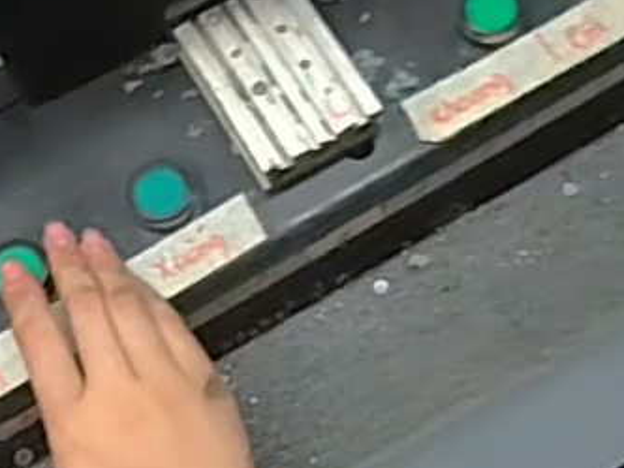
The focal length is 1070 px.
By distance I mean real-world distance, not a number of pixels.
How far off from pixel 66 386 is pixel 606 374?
25.3 centimetres

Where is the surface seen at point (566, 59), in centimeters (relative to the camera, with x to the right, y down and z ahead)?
(11.4, -7.9, 48.6)

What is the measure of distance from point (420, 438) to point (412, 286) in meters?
0.07

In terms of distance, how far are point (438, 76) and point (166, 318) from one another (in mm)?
164

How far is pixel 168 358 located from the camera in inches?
16.52

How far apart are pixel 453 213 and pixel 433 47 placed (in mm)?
95

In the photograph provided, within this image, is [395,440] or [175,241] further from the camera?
[395,440]

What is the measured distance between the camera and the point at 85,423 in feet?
1.33

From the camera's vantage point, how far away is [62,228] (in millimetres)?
451

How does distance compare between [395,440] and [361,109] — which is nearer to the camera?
[361,109]

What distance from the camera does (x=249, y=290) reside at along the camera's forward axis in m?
0.48

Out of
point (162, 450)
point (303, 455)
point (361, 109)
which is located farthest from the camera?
point (303, 455)

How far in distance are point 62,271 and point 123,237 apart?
33 millimetres

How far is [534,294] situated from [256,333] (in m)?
0.14

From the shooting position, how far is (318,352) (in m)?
0.52

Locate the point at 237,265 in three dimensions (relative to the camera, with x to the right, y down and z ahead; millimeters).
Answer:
(-32, 14, 458)

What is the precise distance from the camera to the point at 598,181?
550 millimetres

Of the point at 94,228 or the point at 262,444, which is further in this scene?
the point at 262,444

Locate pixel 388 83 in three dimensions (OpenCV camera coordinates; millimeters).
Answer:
(34, -67, 476)

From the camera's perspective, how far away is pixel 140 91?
18.82 inches

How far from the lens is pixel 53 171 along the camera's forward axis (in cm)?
46.8

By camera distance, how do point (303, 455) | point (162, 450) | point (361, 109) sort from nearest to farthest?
point (162, 450)
point (361, 109)
point (303, 455)

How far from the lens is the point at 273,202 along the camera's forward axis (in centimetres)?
46.2
